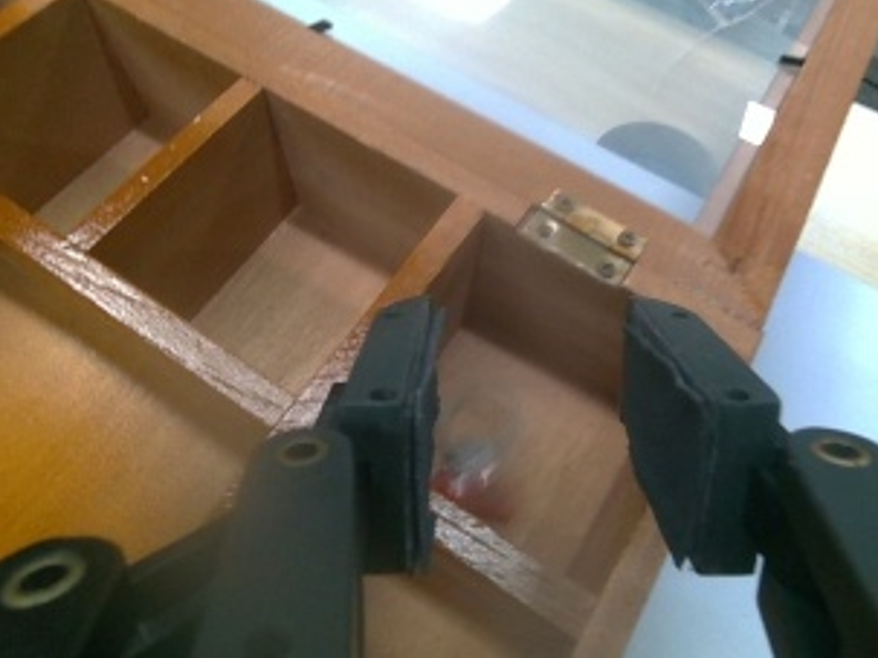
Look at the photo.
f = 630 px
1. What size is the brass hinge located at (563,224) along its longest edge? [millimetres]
approximately 25 millimetres
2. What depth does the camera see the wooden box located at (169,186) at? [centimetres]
approximately 14.1 centimetres
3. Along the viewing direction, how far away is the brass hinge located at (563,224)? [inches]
approximately 5.5 inches
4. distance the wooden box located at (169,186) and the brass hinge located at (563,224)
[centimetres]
approximately 8.9 centimetres
